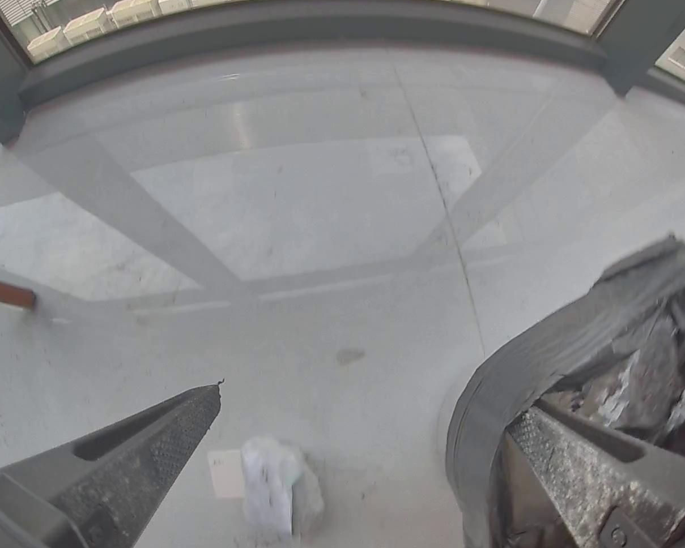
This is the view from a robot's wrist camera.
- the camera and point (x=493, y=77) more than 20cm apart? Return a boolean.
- true
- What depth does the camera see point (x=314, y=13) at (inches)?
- 15.7in
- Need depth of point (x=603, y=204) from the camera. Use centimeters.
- 40.7cm
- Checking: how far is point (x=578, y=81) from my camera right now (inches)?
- 19.4in
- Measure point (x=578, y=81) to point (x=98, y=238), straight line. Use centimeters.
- 100.7cm
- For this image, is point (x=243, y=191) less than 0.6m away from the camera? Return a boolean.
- true
